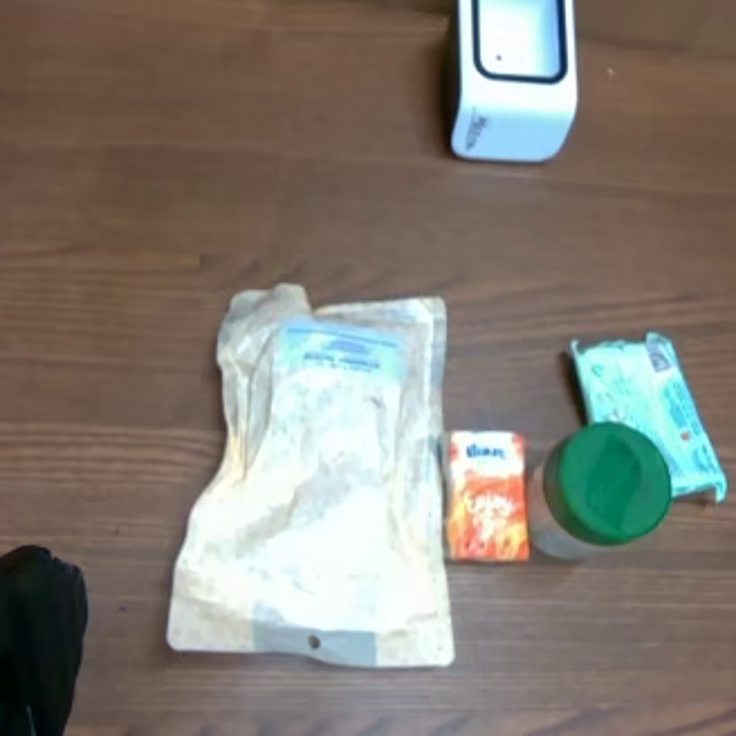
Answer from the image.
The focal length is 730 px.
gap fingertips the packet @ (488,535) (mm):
346
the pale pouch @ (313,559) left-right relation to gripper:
left
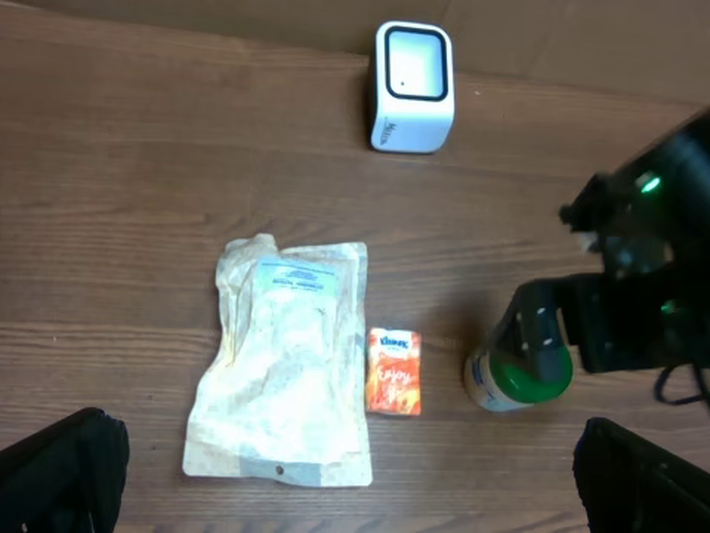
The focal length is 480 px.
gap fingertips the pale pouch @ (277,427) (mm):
328
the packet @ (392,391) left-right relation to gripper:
right
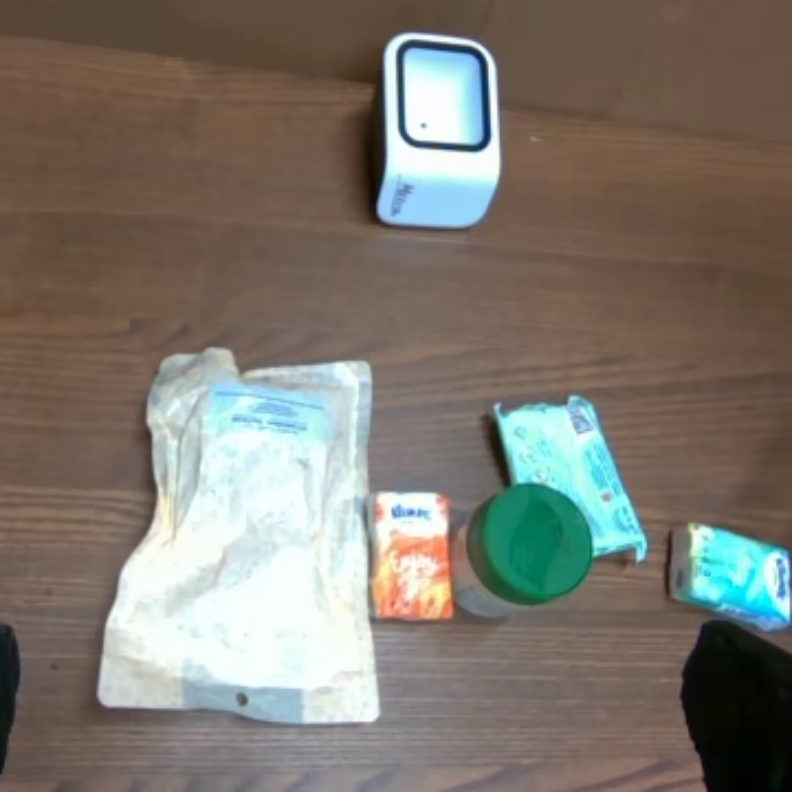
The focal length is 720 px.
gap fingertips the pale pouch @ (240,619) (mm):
326
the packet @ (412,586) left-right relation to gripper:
right
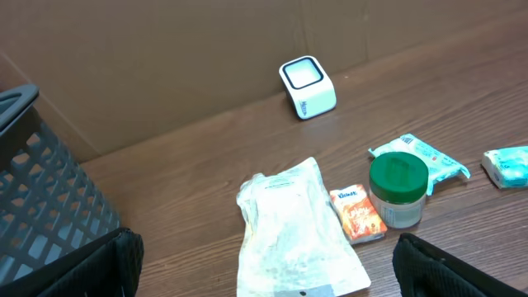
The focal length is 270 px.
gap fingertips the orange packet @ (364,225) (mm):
290
